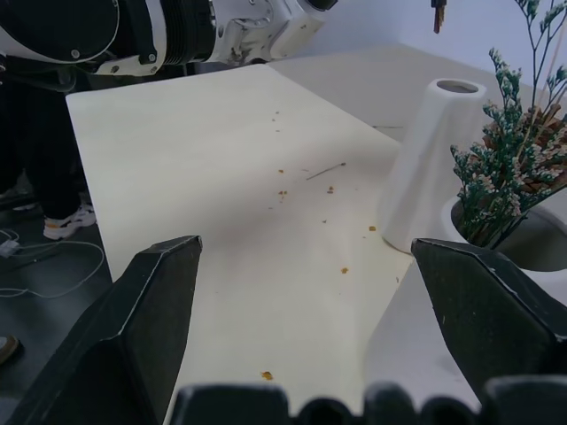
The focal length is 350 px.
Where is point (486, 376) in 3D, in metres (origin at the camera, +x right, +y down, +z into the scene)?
(0.043, 0.034, 0.072)

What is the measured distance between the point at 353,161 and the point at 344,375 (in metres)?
0.286

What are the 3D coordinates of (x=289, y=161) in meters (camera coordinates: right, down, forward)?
(0.012, -0.065, 0.451)

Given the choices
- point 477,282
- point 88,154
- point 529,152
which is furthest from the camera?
point 88,154

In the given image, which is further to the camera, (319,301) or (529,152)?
(319,301)

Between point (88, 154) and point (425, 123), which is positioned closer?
point (425, 123)

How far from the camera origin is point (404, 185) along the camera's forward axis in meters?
0.295

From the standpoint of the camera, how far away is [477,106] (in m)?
0.256

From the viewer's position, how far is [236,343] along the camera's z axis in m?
0.252

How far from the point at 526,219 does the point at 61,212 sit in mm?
1445

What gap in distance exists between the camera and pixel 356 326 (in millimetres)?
265

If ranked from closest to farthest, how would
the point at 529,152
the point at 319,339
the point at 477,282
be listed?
1. the point at 477,282
2. the point at 529,152
3. the point at 319,339

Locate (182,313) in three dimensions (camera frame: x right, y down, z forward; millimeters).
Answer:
(-23, 25, 84)

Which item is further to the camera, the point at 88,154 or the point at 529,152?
the point at 88,154

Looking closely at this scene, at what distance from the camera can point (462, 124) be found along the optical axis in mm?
259

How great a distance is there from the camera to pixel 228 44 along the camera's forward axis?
0.258 m

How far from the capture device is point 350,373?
23.6 centimetres

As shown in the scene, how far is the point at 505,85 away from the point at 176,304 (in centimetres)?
14.5

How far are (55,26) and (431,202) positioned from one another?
0.916 ft

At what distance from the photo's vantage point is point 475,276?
0.075m

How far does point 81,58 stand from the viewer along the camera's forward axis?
0.618 ft

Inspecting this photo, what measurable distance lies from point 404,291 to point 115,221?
0.950 ft

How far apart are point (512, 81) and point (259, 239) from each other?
0.244m
